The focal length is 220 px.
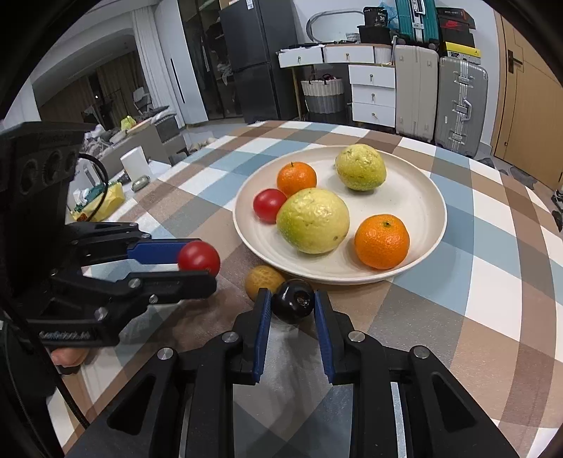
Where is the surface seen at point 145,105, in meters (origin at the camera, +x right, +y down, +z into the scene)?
(-2.731, -2.570, 2.697)

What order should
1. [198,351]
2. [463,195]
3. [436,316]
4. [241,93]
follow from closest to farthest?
[198,351] → [436,316] → [463,195] → [241,93]

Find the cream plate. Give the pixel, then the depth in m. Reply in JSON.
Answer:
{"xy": [415, 197], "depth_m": 0.196}

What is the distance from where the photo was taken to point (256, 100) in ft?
6.625

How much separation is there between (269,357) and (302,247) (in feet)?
0.257

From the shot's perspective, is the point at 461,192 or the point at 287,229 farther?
the point at 461,192

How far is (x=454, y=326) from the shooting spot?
11.2cm

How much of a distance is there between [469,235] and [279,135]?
37.2 cm

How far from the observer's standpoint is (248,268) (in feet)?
0.579

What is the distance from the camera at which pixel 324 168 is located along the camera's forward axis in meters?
0.258

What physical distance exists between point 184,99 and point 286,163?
3.950m

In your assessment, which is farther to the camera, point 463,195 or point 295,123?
point 295,123

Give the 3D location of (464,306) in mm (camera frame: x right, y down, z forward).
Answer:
(130, 47, 119)

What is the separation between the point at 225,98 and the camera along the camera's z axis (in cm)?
238.3

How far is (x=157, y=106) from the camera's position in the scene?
2.546m

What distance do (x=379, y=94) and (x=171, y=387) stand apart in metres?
1.876

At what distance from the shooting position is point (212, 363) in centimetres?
6.3

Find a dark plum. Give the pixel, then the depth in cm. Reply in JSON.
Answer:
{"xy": [292, 301], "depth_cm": 11.8}

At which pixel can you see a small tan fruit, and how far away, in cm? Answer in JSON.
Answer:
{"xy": [262, 279], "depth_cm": 13.6}

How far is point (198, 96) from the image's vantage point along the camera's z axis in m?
2.578
